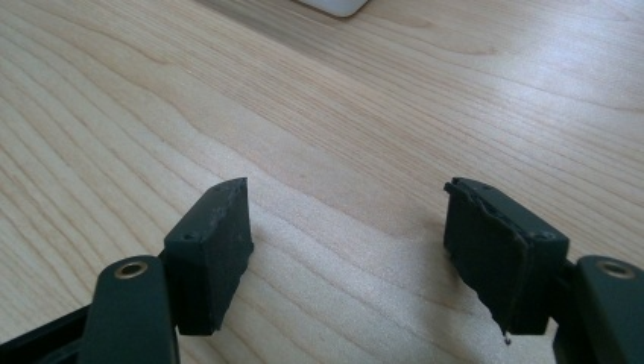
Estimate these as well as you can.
From where the camera is, is the surface at (25, 38) the more distant one compared to the surface at (190, 342)? Return a boolean.

true

Which of the surface at (426, 117) and the surface at (67, 235) is the camera farther from?

the surface at (426, 117)

Could you check which is nearer to the camera, the surface at (441, 137) or the surface at (214, 275)?

the surface at (214, 275)

